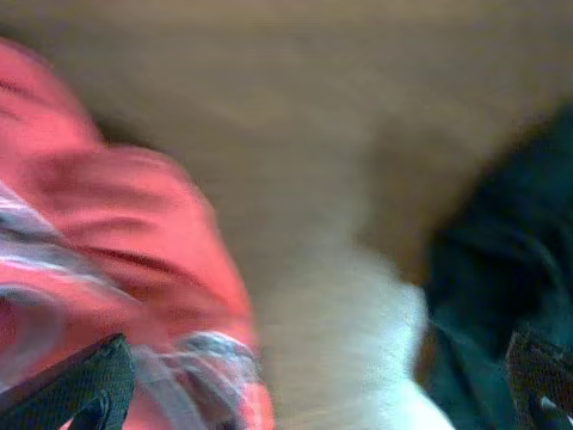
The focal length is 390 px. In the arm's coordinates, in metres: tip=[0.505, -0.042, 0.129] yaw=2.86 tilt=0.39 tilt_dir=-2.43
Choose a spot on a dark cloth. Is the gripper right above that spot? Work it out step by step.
Dark cloth: pixel (566, 256)
Spot straight below the gripper: (270, 241)
Offset right in the picture ≈ 0.180 m
Offset up in the picture ≈ -0.011 m
Picture right, in the arm's axes = (cos(yaw), sin(yaw)) = (cos(2.86), sin(2.86)) = (-0.961, 0.278)
Picture up, in the arm's axes = (-sin(yaw), cos(yaw)) = (-0.278, -0.961)
Move = offset right × picture right + offset up × picture up = 0.180 × (-0.961, 0.278) + (-0.011) × (-0.278, -0.961) = (-0.170, 0.061) m
Target = tip + move = (0.505, -0.042) + (-0.170, 0.061) = (0.335, 0.019) m
Length of the move = √((-0.170)² + 0.061²) = 0.181 m
Lined up (within 0.02 m)? 0.181 ≥ 0.02, so no
